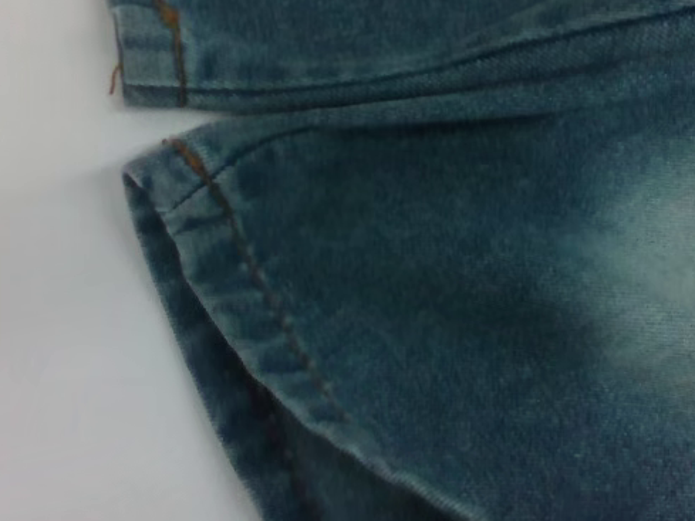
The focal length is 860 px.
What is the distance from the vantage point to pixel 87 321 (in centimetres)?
23.1

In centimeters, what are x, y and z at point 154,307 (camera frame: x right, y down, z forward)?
(-5.1, 1.2, 23.2)

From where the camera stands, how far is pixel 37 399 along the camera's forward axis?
229mm

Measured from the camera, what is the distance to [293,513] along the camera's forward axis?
0.227 m

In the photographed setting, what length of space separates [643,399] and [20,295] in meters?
0.165

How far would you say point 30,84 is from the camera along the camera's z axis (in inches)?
9.38

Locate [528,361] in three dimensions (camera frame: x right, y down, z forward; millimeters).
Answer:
(47, 27, 228)

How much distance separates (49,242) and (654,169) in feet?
0.541

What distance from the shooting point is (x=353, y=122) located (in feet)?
0.729

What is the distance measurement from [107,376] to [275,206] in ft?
0.205

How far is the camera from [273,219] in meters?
0.227

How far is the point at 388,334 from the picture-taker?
0.230 metres

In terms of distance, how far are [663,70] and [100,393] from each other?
0.552ft

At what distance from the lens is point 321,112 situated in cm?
22.3

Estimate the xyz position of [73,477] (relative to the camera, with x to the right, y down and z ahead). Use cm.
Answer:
(-7.0, 5.6, 22.7)

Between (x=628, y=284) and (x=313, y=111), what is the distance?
0.309 feet

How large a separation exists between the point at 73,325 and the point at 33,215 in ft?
0.105

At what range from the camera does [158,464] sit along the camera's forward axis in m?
0.227
